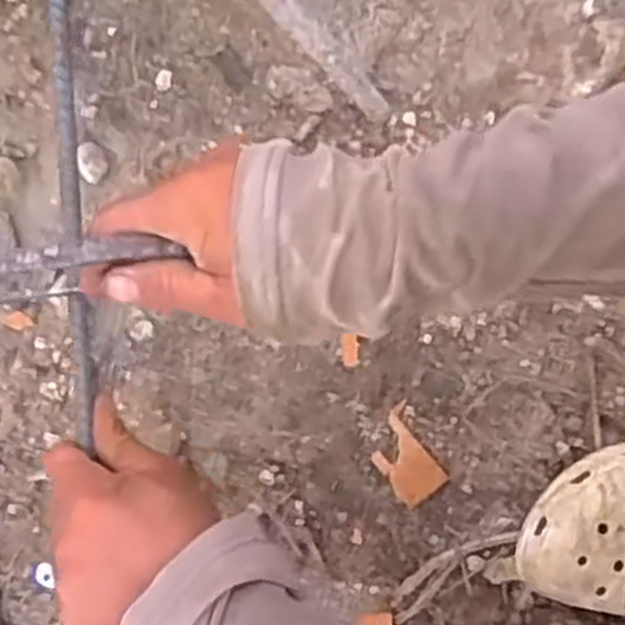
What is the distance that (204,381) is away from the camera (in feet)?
1.92

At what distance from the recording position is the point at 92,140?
0.59 m

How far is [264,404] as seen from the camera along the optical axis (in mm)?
585

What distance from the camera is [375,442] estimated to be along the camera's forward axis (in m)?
0.59

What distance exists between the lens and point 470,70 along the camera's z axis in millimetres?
622

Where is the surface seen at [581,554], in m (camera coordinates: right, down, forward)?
(0.163, 0.149, 0.560)

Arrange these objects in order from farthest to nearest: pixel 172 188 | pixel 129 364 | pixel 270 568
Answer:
pixel 129 364, pixel 270 568, pixel 172 188

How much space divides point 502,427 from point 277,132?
240mm

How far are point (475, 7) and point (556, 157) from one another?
0.30 m

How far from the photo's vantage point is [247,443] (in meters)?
0.58

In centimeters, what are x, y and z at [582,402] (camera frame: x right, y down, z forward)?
(17.6, 6.0, 61.1)

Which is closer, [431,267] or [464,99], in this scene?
[431,267]

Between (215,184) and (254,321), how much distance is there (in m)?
0.06

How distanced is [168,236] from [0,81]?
0.28 metres

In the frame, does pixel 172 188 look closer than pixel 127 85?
Yes

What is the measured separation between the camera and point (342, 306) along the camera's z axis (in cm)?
36.8

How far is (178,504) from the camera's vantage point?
44.5 cm

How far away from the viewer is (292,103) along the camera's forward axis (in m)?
0.60

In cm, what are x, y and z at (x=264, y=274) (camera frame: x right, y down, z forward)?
(-1.9, -1.4, 35.9)

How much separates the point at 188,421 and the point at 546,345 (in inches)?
9.33

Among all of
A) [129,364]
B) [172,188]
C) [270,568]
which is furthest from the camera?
[129,364]

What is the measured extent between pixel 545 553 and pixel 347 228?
0.30 metres

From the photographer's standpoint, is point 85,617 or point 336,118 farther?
point 336,118
